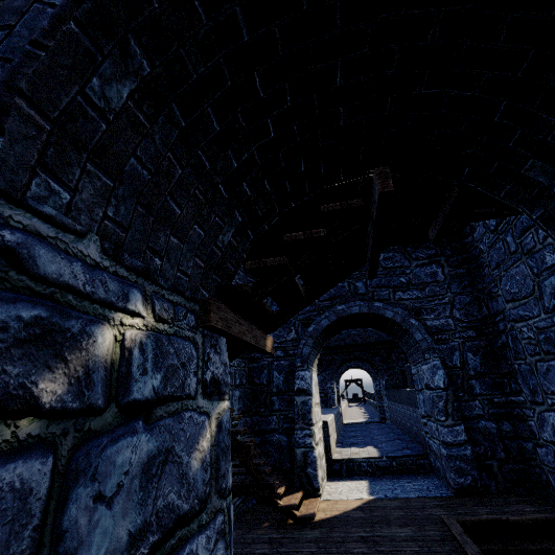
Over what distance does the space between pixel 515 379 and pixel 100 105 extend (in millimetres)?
8491

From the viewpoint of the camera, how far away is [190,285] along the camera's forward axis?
7.59ft

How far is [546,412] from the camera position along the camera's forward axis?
599cm

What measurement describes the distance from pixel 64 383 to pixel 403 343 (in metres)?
9.41

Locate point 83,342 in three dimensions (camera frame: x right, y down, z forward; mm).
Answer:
(-756, 253, 1316)

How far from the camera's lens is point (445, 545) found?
4.83 m

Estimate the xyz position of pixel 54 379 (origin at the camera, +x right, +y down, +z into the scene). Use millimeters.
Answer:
(-768, 355, 1167)

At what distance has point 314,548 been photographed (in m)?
5.11

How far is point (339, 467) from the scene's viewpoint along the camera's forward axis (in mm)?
9348

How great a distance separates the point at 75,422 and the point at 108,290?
21.5 inches

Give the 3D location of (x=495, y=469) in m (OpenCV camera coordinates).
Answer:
(4.63, 4.07, 6.97)

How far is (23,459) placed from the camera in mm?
1021

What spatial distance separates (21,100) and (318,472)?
329 inches

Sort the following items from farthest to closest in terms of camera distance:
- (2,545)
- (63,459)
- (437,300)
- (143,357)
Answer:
(437,300) > (143,357) > (63,459) > (2,545)

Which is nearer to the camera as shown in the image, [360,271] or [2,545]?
[2,545]

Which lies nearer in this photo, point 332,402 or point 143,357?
point 143,357

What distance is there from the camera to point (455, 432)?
7.12 meters

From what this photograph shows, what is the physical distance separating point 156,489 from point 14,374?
98cm

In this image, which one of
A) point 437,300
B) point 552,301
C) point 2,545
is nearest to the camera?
point 2,545

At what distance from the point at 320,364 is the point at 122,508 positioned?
19139mm

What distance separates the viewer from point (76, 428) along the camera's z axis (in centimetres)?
123

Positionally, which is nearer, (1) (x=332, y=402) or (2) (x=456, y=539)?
(2) (x=456, y=539)

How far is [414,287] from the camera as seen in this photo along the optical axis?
852 centimetres
